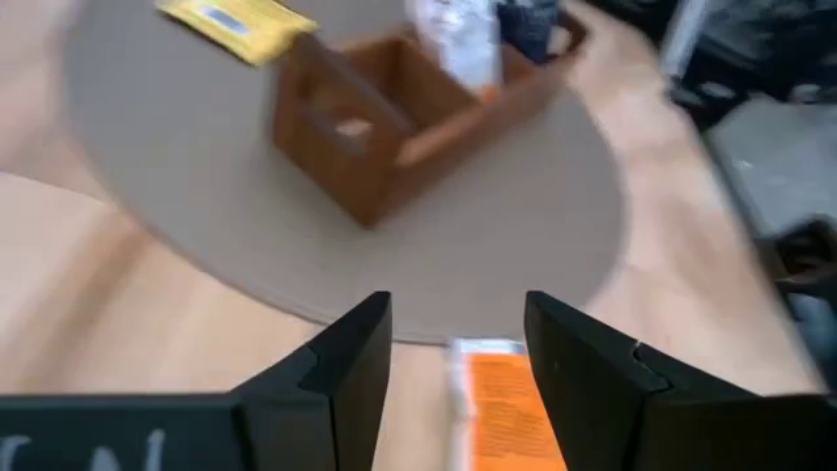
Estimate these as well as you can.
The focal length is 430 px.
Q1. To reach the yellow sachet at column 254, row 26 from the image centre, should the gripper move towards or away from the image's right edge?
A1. away from

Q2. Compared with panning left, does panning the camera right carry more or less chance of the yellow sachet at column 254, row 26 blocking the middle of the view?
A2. less

